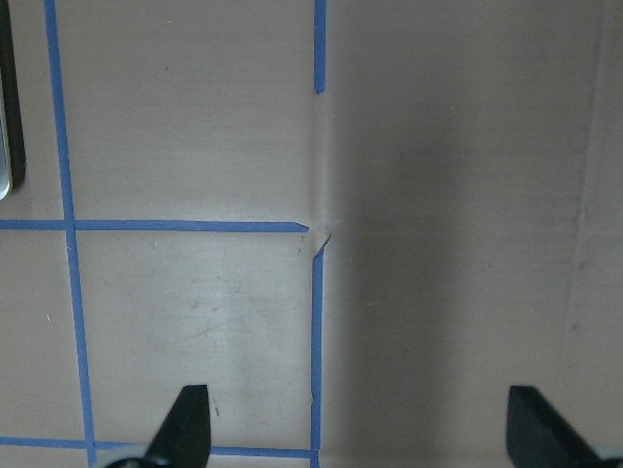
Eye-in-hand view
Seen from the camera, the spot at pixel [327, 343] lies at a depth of 0.482 m.
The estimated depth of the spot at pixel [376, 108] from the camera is 0.432 m.
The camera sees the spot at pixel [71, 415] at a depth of 0.511 m.
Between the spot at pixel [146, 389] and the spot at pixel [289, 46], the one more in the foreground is the spot at pixel [289, 46].
